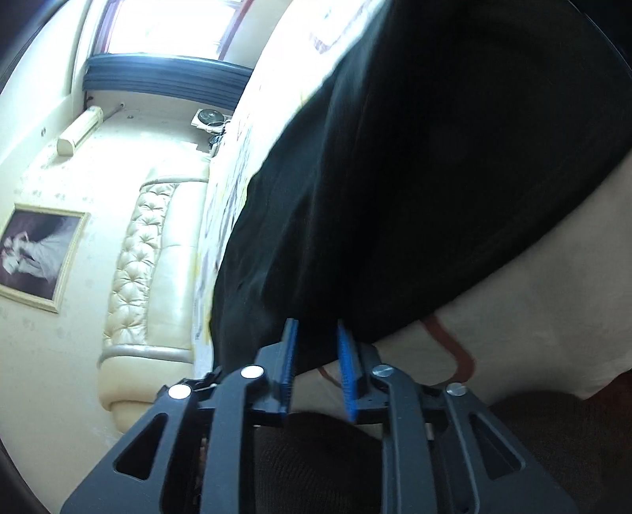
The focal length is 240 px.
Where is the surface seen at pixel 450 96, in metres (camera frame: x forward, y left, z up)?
(0.076, -0.059, 0.075)

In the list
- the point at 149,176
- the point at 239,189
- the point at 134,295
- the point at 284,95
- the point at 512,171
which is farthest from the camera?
the point at 149,176

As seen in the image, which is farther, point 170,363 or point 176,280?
point 176,280

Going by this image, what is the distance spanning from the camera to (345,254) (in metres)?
0.115

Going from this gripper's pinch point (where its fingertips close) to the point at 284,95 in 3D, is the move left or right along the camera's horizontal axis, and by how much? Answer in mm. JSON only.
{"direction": "left", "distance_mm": 56}

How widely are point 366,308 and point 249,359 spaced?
178mm

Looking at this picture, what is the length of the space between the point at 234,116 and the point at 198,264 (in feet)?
3.202

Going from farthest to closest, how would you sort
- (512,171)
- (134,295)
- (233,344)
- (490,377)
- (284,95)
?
(134,295) → (284,95) → (233,344) → (490,377) → (512,171)

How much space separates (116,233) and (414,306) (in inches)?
77.18

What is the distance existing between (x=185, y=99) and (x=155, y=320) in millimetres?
2661

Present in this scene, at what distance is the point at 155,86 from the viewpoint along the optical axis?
178.9cm

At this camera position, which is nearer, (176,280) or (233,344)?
(233,344)

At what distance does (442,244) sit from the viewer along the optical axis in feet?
0.275

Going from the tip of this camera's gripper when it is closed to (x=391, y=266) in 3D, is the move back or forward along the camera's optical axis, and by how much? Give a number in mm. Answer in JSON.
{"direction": "back", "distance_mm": 25}

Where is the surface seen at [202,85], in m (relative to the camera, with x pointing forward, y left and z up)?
(2.035, 1.360, 2.095)

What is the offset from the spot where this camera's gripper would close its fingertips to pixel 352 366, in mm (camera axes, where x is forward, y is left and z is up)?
(-47, -12, -1)

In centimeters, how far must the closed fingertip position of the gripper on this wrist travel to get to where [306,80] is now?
30.5

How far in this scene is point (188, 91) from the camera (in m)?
2.024

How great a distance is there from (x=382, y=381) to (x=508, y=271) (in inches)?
2.32

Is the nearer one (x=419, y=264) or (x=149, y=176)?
(x=419, y=264)

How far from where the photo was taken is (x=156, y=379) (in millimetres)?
809

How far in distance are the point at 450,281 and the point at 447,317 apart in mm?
16

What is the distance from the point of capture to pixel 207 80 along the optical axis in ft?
6.540

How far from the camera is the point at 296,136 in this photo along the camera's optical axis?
169mm

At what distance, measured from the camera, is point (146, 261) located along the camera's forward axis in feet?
3.692

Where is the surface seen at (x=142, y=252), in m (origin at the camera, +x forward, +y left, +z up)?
(1.148, 1.033, 0.066)

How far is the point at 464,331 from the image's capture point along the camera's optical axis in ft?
0.278
